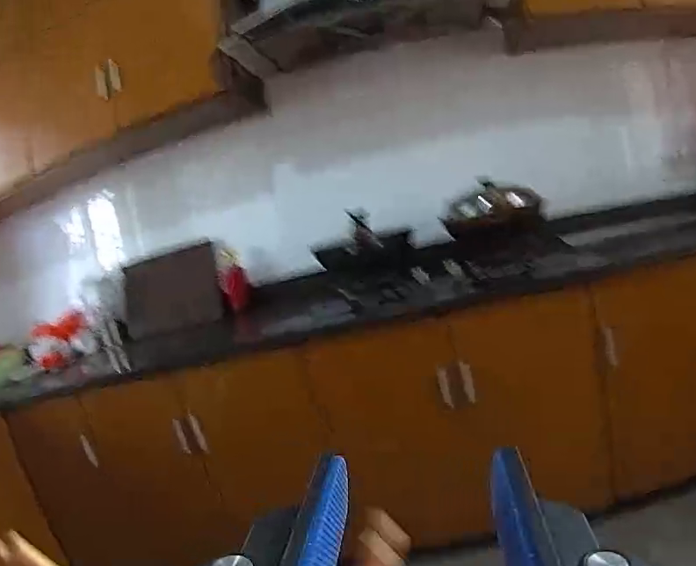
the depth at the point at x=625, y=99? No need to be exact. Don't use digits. One hundred seventy-two centimetres.
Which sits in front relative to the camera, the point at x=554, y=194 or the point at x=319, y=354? The point at x=319, y=354.
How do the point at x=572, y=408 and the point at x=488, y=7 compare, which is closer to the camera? The point at x=572, y=408.
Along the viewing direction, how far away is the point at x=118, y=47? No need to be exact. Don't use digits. One hundred sixty-one centimetres.
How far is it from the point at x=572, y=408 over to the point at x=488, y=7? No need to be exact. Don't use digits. One hundred twenty-nine centimetres.
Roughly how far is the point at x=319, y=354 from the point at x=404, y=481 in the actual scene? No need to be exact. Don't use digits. Forty-two centimetres.
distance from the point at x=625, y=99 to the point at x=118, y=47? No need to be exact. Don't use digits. One hundred seventy-nine centimetres.
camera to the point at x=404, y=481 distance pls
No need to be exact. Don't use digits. One hundred forty-one centimetres.
